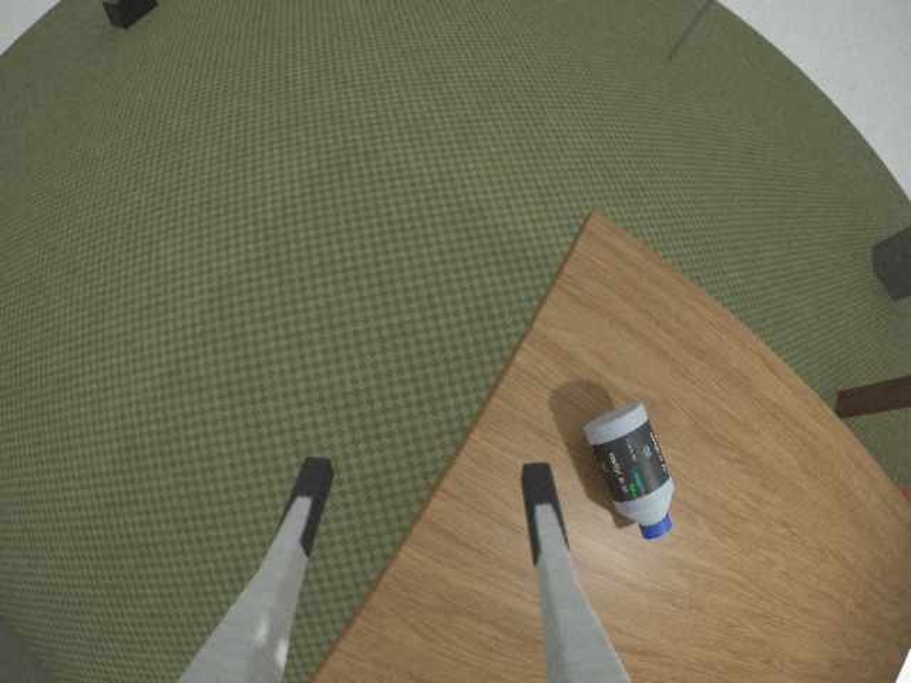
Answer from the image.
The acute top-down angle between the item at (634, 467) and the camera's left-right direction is 66°.
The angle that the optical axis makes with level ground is 74°.
